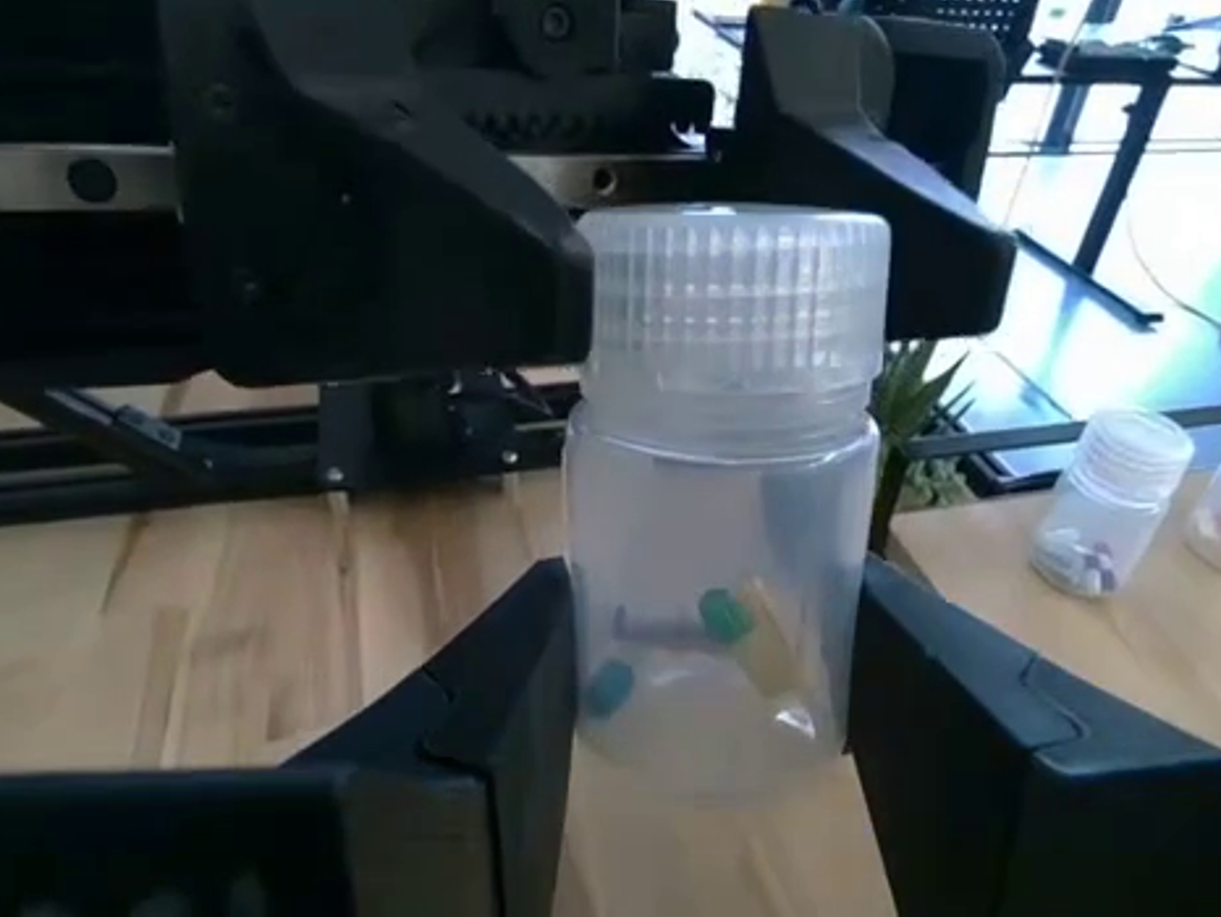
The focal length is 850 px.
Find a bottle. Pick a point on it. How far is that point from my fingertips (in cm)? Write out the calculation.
Where the fingertips would meet: at (711, 591), depth ≈ 10.9 cm
Bottle: at (724, 433), depth ≈ 8.4 cm
Ahead = object depth - fingertip depth = 8.4 - 10.9 = -2.5 cm
Right of the fingertips ≈ -0.1 cm
Down from the fingertips ≈ -2.0 cm
Straight-line distance = √(ahead² + right² + down²) = √((-2.5)² + (-0.1)² + (-2.0)²) = 3.2 cm
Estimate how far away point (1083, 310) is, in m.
2.789
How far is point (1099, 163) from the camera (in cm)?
368.3
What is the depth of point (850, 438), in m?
0.087
